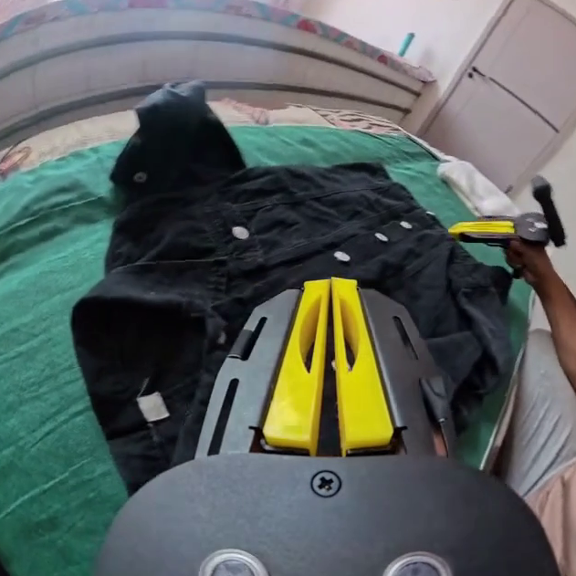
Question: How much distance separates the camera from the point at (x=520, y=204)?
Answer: 71.3 in

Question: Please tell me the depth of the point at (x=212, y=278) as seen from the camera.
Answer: 12.7 in

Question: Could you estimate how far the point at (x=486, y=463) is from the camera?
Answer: 10.1 in

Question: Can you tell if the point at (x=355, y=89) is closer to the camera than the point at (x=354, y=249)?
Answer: no

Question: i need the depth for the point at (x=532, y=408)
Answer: 13.7 in

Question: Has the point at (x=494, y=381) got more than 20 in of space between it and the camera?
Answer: no

